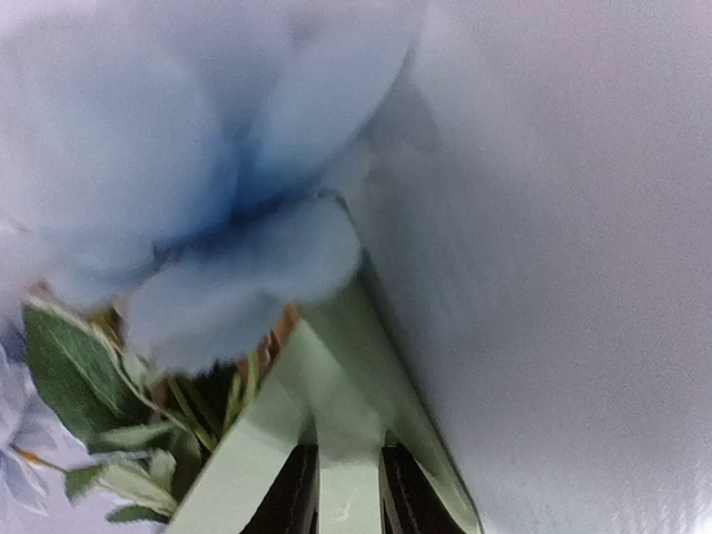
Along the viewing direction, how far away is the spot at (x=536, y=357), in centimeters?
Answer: 5.1 centimeters
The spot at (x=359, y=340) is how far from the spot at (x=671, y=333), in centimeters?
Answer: 6.0 centimeters
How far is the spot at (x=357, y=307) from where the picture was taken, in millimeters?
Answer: 79 millimeters
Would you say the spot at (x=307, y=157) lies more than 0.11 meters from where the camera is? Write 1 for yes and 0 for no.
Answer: 0
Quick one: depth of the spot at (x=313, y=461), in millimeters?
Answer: 84 millimeters
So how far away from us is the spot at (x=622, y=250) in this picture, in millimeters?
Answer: 35 millimeters
